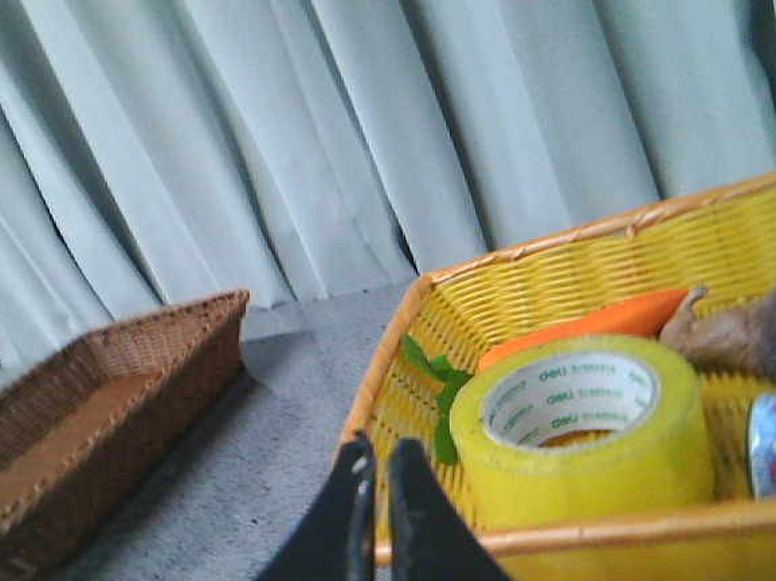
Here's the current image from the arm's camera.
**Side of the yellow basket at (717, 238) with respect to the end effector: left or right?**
right

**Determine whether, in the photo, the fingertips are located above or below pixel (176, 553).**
above

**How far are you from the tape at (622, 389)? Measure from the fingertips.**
9.8 in

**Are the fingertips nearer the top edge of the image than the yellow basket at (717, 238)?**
no

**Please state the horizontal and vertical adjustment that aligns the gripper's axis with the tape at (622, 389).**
5.0 in to the right / 3.3 in down

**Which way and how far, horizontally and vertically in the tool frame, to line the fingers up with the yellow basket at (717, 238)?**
8.6 in to the right / 1.3 in down

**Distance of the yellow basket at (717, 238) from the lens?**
16.3 in

